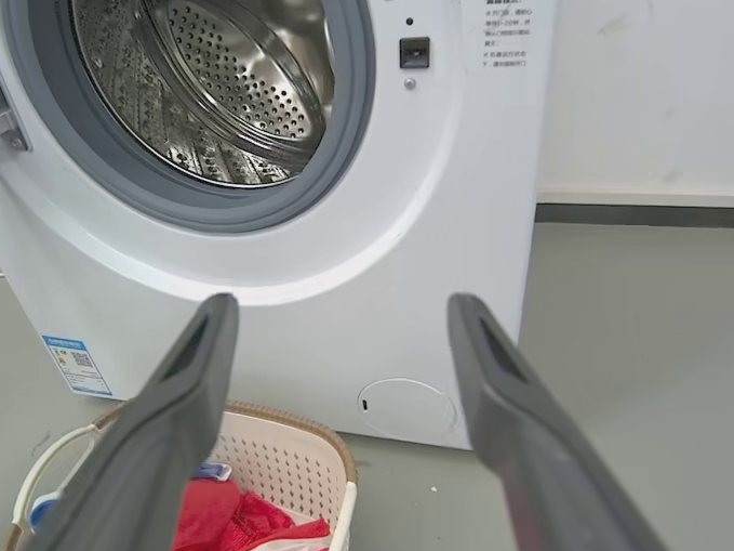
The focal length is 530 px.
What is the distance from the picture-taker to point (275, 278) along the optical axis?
0.562 metres

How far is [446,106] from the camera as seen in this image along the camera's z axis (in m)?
0.422

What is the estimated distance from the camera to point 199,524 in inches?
20.06

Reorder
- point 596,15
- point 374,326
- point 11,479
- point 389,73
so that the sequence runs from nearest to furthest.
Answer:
point 389,73 → point 374,326 → point 11,479 → point 596,15

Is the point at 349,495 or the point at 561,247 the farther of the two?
the point at 561,247

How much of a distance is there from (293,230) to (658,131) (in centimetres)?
76.4

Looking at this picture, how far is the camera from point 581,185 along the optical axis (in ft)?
3.453

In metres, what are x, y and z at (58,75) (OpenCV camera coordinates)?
(-0.306, -0.199, 0.506)

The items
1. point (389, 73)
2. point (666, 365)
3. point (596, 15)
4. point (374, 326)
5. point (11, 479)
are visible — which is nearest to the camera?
point (389, 73)

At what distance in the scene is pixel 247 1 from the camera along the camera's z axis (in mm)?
766

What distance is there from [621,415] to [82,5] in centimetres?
81.2

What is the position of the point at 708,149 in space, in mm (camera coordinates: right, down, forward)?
(600, -222, 971)

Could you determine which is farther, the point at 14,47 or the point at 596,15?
the point at 596,15

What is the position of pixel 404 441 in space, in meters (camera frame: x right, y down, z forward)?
(0.047, 0.217, 0.703)

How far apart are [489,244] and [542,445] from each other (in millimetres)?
404

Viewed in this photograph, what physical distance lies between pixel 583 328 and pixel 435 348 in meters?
0.404

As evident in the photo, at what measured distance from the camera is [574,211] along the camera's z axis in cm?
108.0

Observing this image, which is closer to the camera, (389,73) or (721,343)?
(389,73)

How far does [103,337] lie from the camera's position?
0.664m

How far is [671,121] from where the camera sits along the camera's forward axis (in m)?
0.956

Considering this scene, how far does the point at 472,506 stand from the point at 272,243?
0.384m

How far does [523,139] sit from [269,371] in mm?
392

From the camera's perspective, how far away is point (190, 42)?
0.803 meters
